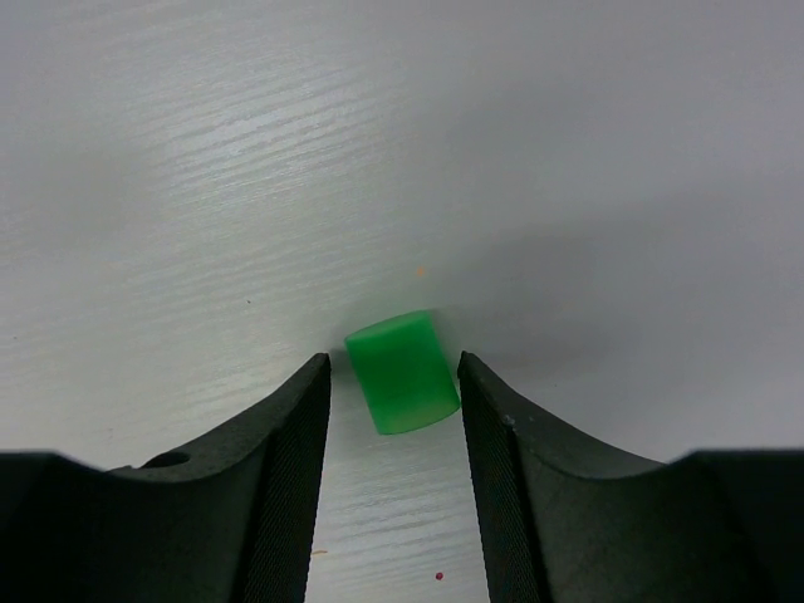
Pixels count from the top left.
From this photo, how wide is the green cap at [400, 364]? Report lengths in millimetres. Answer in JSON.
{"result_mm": 25}

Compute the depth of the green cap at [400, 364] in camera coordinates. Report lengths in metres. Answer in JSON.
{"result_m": 0.140}

